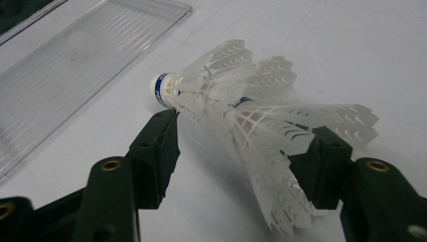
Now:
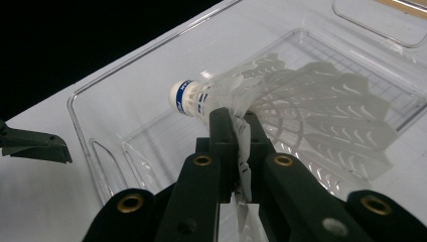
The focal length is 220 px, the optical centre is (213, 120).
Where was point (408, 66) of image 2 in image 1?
out of view
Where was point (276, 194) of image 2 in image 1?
on the gripper
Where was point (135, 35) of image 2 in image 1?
out of view
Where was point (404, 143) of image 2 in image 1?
[174, 39]
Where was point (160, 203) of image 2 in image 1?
on the gripper
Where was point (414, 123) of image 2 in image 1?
[184, 25]
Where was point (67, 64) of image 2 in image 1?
out of view
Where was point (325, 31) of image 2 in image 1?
out of view
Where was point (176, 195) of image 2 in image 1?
on the gripper
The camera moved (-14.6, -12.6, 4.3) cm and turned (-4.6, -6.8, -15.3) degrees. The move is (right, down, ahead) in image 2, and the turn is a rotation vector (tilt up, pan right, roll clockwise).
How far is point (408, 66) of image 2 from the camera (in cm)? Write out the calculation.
In image 1: out of view, so can't triangulate
Depth ≈ 21.7 cm
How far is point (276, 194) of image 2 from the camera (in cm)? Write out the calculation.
In image 1: it moves with the camera, so can't triangulate
Depth ≈ 6.4 cm
